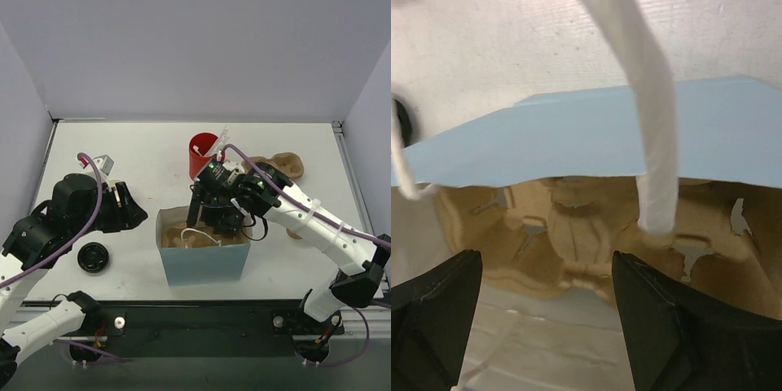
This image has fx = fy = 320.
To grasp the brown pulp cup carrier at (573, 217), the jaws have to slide right.
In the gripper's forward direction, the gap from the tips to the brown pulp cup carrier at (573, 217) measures 0.02 metres.
